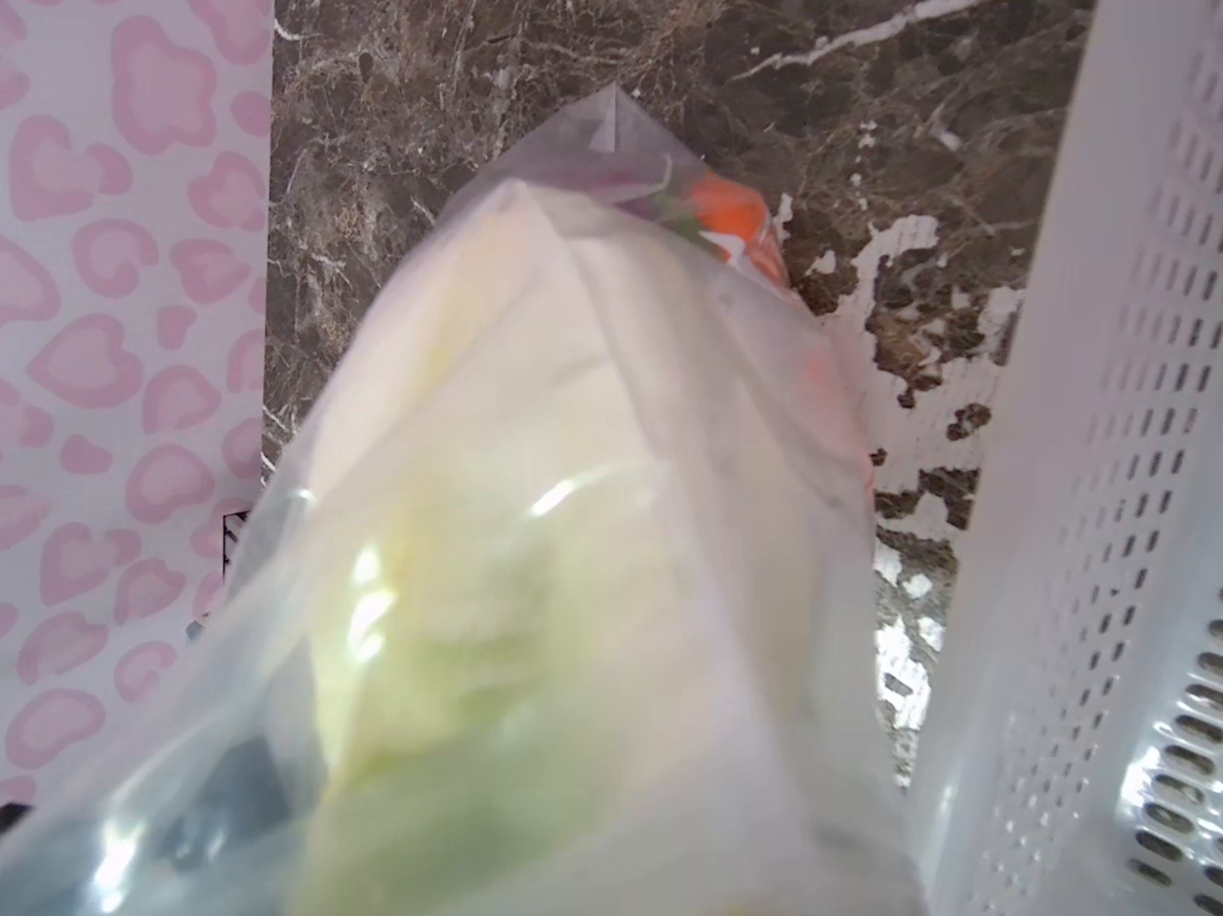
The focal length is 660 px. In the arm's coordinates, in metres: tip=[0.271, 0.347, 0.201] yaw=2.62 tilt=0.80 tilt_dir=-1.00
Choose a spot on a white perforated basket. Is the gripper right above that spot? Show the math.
White perforated basket: pixel (1222, 780)
Going straight down, the gripper lands at: (931, 535)
Error right in the image ≈ 0.079 m
Error up in the image ≈ -0.054 m
Image right, in the arm's axes = (cos(yaw), sin(yaw)) = (cos(2.62), sin(2.62)) = (-0.867, 0.498)
Image up, in the arm's axes = (-sin(yaw), cos(yaw)) = (-0.498, -0.867)
Move = error right × image right + error up × image up = 0.079 × (-0.867, 0.498) + (-0.054) × (-0.498, -0.867) = (-0.042, 0.086) m
New position = tip + move = (0.271, 0.347) + (-0.042, 0.086) = (0.229, 0.433) m
Distance to move = √((-0.042)² + 0.086²) = 0.096 m
Lined up (within 0.02 m)? 0.096 ≥ 0.02, so no
